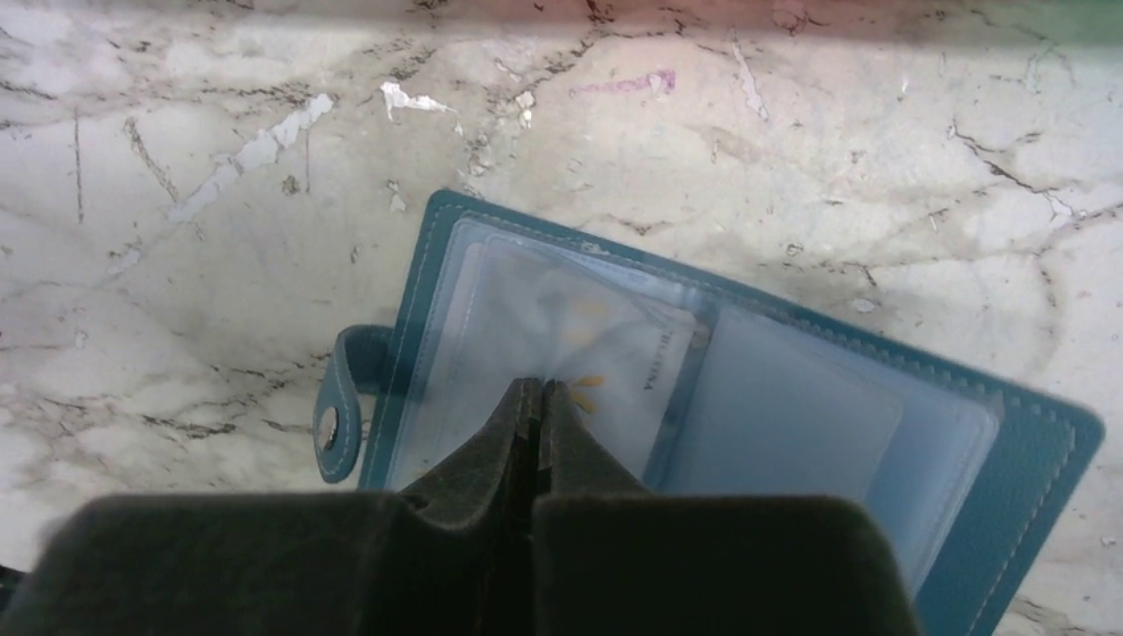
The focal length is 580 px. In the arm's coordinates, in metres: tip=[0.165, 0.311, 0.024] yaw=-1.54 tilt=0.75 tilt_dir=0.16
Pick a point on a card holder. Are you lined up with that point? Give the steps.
Card holder: pixel (801, 407)
Where the gripper would land, going straight down: (551, 384)
Offset right in the picture: about 0.064 m
Offset up in the picture: about -0.002 m
Picture right, in the arm's axes = (cos(yaw), sin(yaw)) = (cos(-1.54), sin(-1.54)) = (0.031, -1.000)
Picture up, in the arm's axes = (-sin(yaw), cos(yaw)) = (1.000, 0.031)
Move = offset right * picture right + offset up * picture up = 0.064 * (0.031, -1.000) + (-0.002) * (1.000, 0.031) = (0.000, -0.064) m
Goal = tip + move = (0.165, 0.311) + (0.000, -0.064) = (0.165, 0.247) m
Distance to move = sqrt(0.000^2 + (-0.064)^2) = 0.064 m
Lined up (within 0.02 m)? 0.064 >= 0.02, so no
